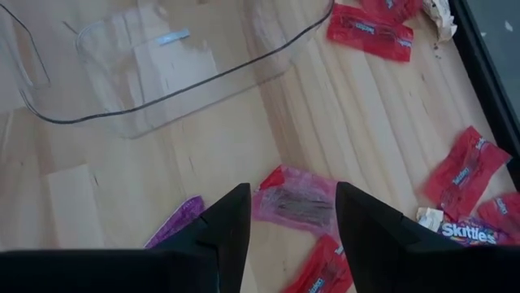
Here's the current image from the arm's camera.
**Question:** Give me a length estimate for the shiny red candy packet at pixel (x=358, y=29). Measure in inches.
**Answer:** 4.3 inches

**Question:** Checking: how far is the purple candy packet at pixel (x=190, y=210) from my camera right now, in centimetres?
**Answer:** 28.2 centimetres

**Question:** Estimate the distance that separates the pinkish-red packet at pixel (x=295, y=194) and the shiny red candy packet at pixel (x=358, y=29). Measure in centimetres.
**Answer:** 22.2 centimetres

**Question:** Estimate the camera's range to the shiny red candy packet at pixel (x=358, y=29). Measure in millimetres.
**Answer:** 333 millimetres

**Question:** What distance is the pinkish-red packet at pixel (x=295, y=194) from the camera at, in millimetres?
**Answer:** 294 millimetres

